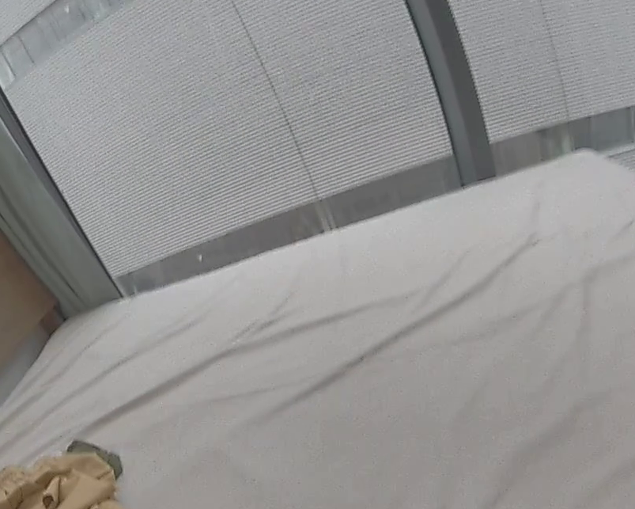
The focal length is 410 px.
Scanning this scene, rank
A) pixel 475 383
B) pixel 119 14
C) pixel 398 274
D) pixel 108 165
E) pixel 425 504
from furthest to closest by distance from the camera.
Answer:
1. pixel 108 165
2. pixel 119 14
3. pixel 398 274
4. pixel 475 383
5. pixel 425 504

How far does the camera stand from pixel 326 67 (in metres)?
1.290

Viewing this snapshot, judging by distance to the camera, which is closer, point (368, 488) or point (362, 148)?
point (368, 488)

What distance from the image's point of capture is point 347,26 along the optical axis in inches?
49.17

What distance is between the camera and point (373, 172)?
1413mm

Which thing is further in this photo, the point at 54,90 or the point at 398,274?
the point at 54,90

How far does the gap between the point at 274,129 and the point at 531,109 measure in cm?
80.6

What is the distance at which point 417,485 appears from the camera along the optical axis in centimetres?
46.0

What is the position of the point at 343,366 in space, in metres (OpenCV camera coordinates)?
(0.050, 0.190, 0.707)

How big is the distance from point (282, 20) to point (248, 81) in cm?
21.8

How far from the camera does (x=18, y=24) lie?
1.143m

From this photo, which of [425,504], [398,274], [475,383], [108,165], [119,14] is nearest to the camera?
[425,504]

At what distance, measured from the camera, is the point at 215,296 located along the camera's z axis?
1159 mm

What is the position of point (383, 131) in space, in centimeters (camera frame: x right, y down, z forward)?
(22.3, -39.7, 137.0)

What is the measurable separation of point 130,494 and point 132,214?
1086mm

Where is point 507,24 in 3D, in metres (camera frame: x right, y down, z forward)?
(0.585, -0.680, 1.161)

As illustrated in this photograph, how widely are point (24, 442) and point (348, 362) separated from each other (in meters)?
0.787

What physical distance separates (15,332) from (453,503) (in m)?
1.421

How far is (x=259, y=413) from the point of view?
65.6cm

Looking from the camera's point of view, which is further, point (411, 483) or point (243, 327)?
point (243, 327)

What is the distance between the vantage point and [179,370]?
2.784 ft

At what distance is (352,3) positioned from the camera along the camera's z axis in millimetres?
1224

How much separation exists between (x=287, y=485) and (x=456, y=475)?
223 mm
